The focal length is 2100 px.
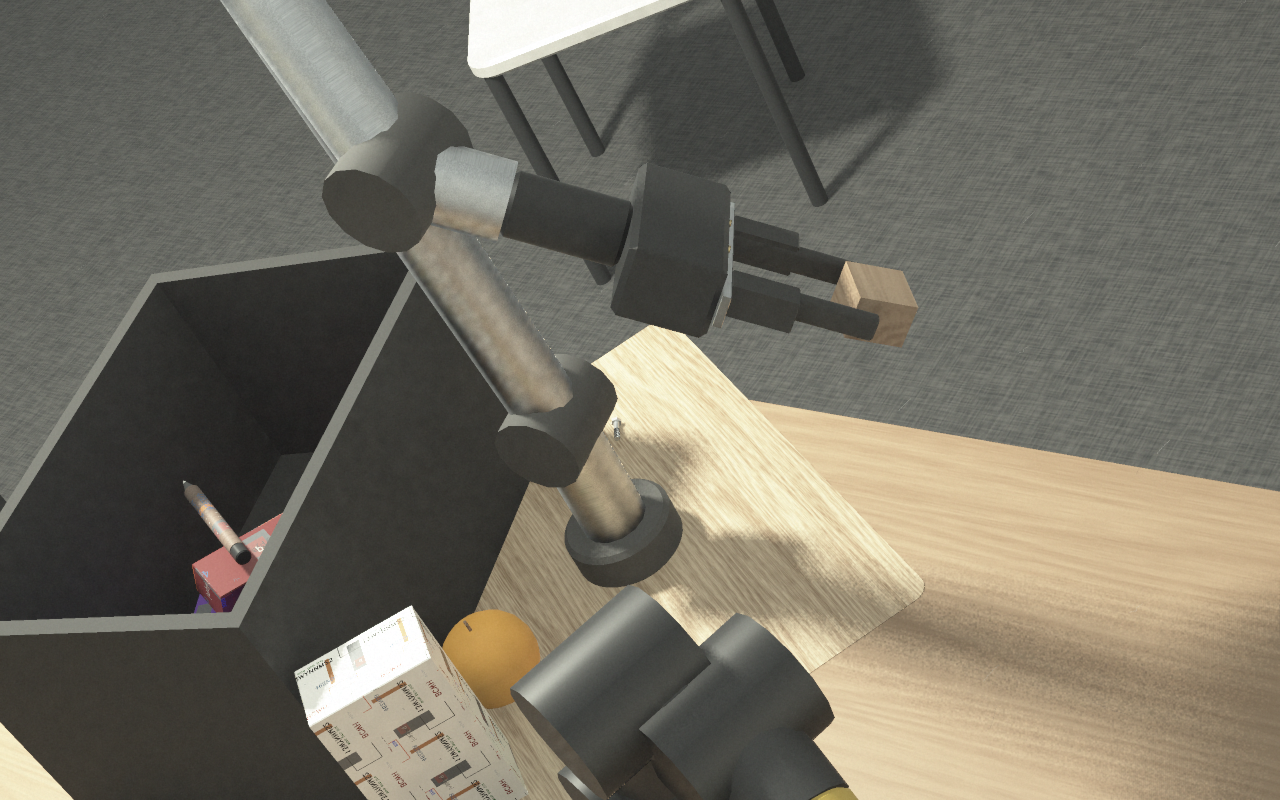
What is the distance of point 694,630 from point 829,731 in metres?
0.160

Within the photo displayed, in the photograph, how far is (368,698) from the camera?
55.60 inches

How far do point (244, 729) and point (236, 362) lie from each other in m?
0.433

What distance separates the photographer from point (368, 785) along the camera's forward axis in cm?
145.4

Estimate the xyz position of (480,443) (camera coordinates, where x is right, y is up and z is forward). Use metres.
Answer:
(-0.129, -0.035, 1.698)

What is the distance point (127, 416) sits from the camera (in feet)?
5.748

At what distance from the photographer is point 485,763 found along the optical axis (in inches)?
58.15

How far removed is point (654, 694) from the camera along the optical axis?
3.688 ft

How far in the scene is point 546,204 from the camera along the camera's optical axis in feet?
4.240

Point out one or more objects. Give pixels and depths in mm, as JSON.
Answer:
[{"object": "box", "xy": [406, 718], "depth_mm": 1432}, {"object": "block", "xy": [878, 299], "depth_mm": 1310}]

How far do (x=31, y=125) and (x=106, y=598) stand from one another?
3.336 meters

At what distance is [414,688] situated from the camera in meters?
1.420

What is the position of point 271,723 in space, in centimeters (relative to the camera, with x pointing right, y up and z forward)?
(-26.3, -23.1, 149.8)

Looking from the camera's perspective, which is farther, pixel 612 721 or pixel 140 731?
pixel 140 731

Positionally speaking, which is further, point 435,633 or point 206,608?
point 206,608

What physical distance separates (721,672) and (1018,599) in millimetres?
393

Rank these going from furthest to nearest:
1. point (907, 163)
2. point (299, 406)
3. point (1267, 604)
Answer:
point (907, 163) → point (299, 406) → point (1267, 604)

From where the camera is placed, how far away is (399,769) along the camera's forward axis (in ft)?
4.773
